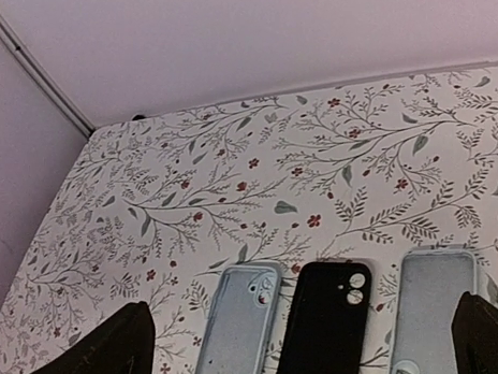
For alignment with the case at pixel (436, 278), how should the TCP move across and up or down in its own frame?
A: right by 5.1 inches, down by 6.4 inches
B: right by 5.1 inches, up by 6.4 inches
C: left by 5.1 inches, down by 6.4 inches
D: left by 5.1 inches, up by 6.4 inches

A

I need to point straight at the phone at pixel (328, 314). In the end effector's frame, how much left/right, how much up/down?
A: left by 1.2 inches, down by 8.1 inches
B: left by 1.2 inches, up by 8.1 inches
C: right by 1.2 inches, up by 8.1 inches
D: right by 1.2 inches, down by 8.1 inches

D

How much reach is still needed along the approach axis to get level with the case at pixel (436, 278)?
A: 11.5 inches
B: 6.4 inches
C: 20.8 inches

B

